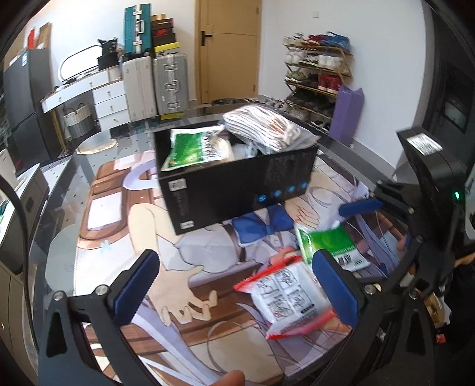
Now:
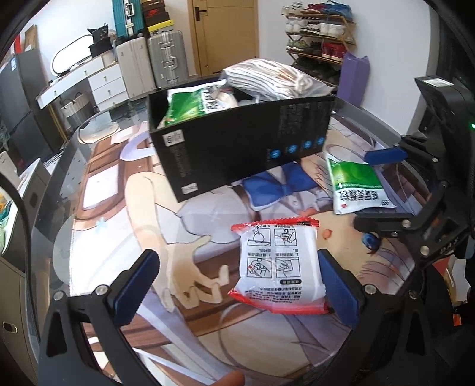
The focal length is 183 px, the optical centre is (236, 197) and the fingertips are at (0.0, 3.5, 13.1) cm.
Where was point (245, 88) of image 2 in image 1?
[239, 134]
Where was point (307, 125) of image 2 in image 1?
[291, 173]
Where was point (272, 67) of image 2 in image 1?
[266, 116]
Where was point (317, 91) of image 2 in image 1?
[304, 142]
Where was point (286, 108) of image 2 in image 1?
[274, 160]
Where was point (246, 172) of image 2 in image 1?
[236, 212]
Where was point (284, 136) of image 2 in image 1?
[270, 183]
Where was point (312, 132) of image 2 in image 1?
[296, 179]
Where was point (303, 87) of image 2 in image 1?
[291, 138]
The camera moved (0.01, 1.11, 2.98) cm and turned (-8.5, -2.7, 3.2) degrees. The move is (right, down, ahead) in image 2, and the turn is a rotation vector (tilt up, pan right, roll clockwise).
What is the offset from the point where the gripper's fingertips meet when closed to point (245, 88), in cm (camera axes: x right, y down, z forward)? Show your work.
Match in image 1: (239, 134)
Lens distortion: too large to triangulate
Estimated depth ≈ 18.0 cm
Right of the camera ≈ 1.0 cm
Down from the camera ≈ -12.3 cm
Offset = (right, down, depth) − fingertips = (1.0, -12.3, 18.0) − (0.0, 3.5, 13.1) = (1.0, -15.8, 4.9) cm
Is that point where the fingertips would close? no
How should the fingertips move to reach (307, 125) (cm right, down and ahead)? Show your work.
Match in image 1: (291, 173)
Lens distortion: too large to triangulate
Estimated depth ≈ 16.0 cm
Right of the camera ≈ 7.0 cm
Down from the camera ≈ -7.1 cm
Offset = (right, down, depth) − fingertips = (7.0, -7.1, 16.0) − (0.0, 3.5, 13.1) = (7.0, -10.6, 2.9) cm
Is that point where the fingertips would close? no
